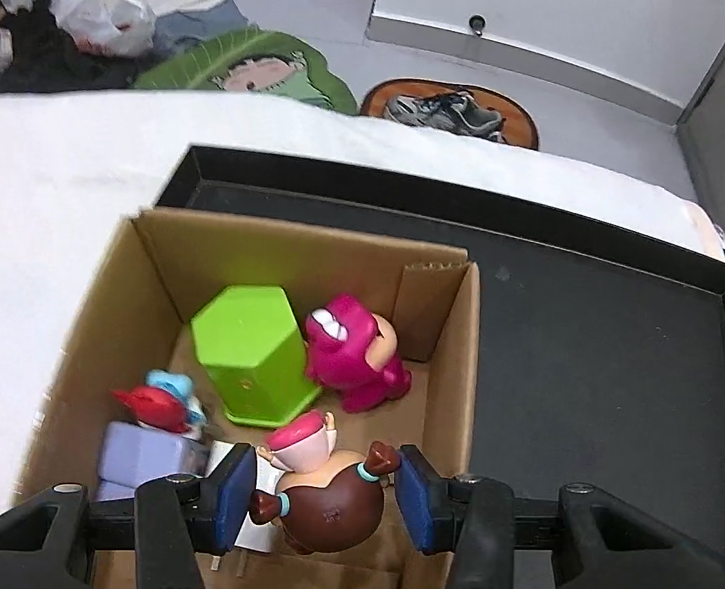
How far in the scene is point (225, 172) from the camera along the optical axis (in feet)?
1.150

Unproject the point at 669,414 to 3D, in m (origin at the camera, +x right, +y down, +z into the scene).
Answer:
(0.205, 0.074, 0.290)

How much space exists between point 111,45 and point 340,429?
112.4 cm

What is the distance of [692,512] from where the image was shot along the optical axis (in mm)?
258

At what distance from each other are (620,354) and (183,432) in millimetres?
270

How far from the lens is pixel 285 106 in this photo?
396mm

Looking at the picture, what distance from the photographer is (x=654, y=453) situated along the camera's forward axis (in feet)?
0.909

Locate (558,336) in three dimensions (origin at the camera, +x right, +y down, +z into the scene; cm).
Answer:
(12.6, 2.5, 31.2)

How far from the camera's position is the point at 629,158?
1.175m

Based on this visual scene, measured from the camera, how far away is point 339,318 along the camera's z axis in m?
0.231

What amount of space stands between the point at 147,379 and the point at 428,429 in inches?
5.41

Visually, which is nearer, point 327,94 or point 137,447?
point 137,447

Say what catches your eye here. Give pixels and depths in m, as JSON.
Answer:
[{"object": "pink cap", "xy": [296, 433], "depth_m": 0.131}, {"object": "black tray", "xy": [587, 359], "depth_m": 0.306}, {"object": "open cardboard box", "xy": [283, 249], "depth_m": 0.224}, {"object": "green hexagonal box", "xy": [253, 352], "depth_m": 0.221}]

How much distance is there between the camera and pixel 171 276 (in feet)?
0.802

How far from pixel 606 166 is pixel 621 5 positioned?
438 mm

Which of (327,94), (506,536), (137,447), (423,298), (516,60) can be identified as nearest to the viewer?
(506,536)

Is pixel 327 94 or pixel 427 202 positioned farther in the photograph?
pixel 327 94

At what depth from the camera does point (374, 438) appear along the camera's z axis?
259 millimetres
